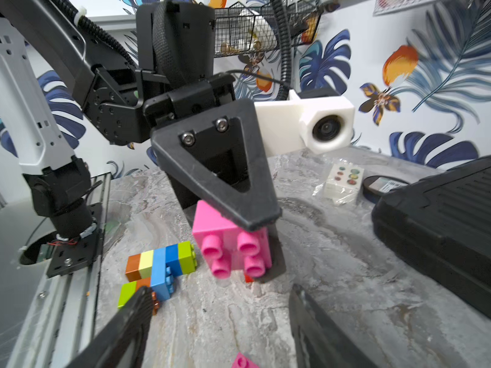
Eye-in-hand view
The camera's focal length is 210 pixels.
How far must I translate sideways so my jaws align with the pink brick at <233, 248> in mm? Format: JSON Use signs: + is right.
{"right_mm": 5}
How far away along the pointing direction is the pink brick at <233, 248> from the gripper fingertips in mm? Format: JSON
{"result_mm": 6}
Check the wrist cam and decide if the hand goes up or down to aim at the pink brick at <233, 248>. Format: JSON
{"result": "up"}
